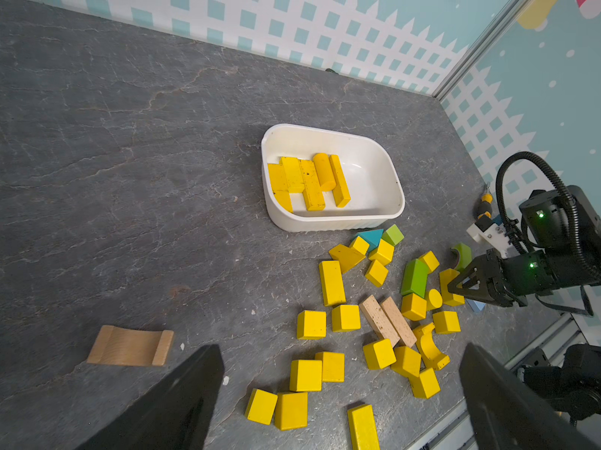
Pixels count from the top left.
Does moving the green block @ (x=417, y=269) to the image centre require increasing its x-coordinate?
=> no
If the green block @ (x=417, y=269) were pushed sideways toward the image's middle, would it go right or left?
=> left
